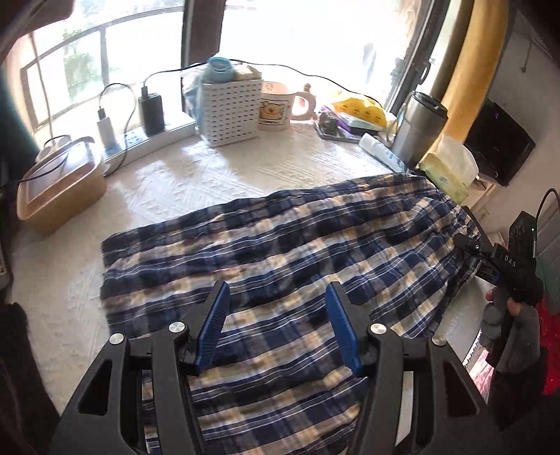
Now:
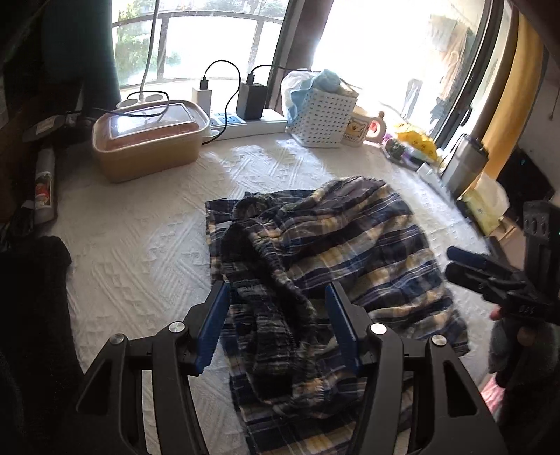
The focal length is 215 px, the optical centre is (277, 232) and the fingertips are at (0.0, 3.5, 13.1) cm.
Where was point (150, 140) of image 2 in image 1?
[54, 195]
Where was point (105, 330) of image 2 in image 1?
[56, 368]
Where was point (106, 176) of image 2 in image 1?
[38, 232]
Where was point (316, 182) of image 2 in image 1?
[215, 191]
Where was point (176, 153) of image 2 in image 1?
[80, 197]
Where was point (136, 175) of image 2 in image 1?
[59, 224]
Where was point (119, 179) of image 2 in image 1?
[48, 231]
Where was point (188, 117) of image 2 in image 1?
[85, 157]
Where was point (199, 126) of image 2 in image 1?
[94, 165]
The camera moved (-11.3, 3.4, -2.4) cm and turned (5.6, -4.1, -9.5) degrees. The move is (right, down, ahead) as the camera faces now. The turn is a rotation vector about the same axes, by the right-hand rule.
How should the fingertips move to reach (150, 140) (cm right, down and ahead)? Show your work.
Match in image 1: (54, 195)
Lens distortion: too large to triangulate
Depth by eye: about 21.0 cm
Right of the camera: about -15.4 cm
Down from the camera: about -11.2 cm
From the fingertips = (right, down, depth) - fingertips = (-15.4, -11.2, 21.0) - (0.0, 3.5, 13.1) = (-15.4, -14.7, 7.9) cm
If I closed now, would that point be between the fingertips? no
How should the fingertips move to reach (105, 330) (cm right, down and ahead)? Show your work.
Match in image 1: (56, 368)
Lens distortion: too large to triangulate
Depth by eye: about 12.2 cm
Right of the camera: about -14.3 cm
Down from the camera: about 8.2 cm
From the fingertips = (right, down, depth) - fingertips = (-14.3, 8.2, 12.2) - (0.0, 3.5, 13.1) = (-14.3, 4.7, -0.9) cm
If I closed now, would that point be between the fingertips? no
